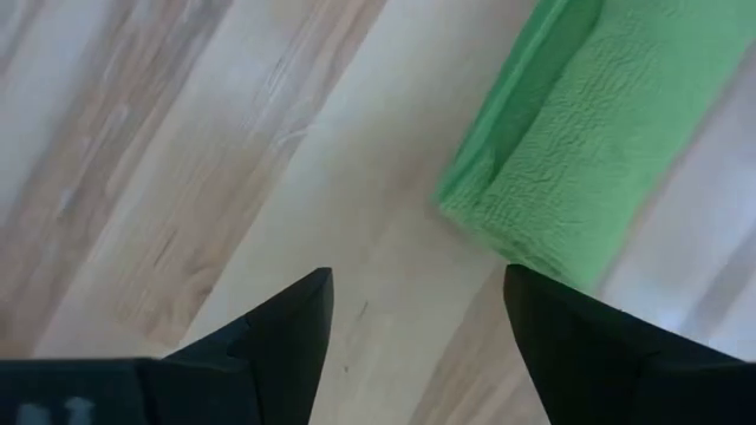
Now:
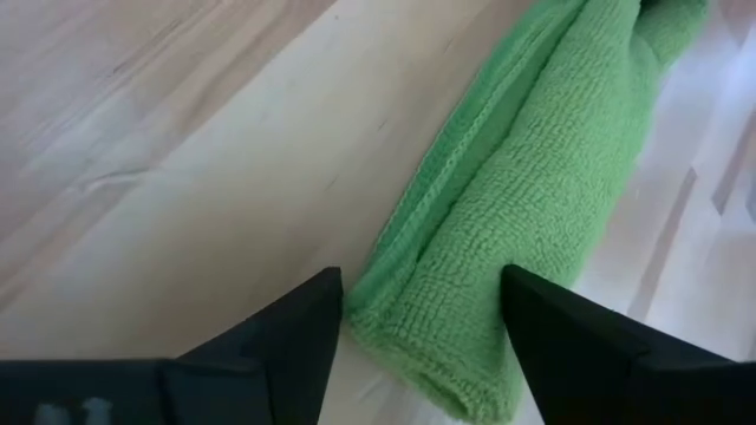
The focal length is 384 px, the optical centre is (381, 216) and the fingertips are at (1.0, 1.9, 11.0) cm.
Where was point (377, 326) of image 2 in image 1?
[465, 212]
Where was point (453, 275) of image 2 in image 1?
[532, 173]
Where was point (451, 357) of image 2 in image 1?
[524, 237]
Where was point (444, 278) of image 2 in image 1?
[525, 175]
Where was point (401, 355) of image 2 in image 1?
[484, 234]
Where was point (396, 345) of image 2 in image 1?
[480, 226]
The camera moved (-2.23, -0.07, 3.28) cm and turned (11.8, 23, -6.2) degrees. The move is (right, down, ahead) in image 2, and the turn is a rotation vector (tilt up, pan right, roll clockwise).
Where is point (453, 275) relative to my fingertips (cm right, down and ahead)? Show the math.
Same point in image 1: (532, 173)
Lens distortion: small
With the camera's turn undone = (532, 173) rotated by (-11.8, -23, 6.2) degrees = (370, 261)
Disparity in x = 370 - 453 = -83 px
Pixels from centre = 370 - 381 = -11 px
Depth = (focal length · move right - pixels from centre · move ahead) / disparity = (384 · (-2.23) - (-11) · 3.28) / (-83) = (-856.32 - (-36.08)) / (-83) = -820.24 / (-83) = 9.9 cm
Right of the camera = (x - centre x) · depth / focal length = (453 - 381) · 9.9 / 384 = 1.9 cm
Down from the camera = (y - centre y) · depth / focal length = (275 - 216) · 9.9 / 384 = 1.5 cm
Offset = (right, down, depth) - fingertips = (1.9, 1.5, 9.9) - (1.0, 1.9, 11.0) = (0.9, -0.4, -1.1) cm
Is that point where the fingertips would close? yes
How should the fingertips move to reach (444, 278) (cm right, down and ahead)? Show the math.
Same point in image 1: (525, 175)
Lens distortion: small
With the camera's turn undone = (525, 175) rotated by (-11.8, -23, 6.2) degrees = (364, 262)
Disparity in x = 364 - 444 = -80 px
Pixels from centre = 364 - 381 = -17 px
Depth = (focal length · move right - pixels from centre · move ahead) / disparity = (384 · (-2.23) - (-17) · 3.28) / (-80) = (-856.32 - (-55.76)) / (-80) = -800.56 / (-80) = 10.0 cm
Right of the camera = (x - centre x) · depth / focal length = (444 - 381) · 10.0 / 384 = 1.6 cm
Down from the camera = (y - centre y) · depth / focal length = (278 - 216) · 10.0 / 384 = 1.6 cm
Offset = (right, down, depth) - fingertips = (1.6, 1.6, 10.0) - (1.0, 1.9, 11.0) = (0.6, -0.3, -1.0) cm
Is that point where the fingertips would close? yes
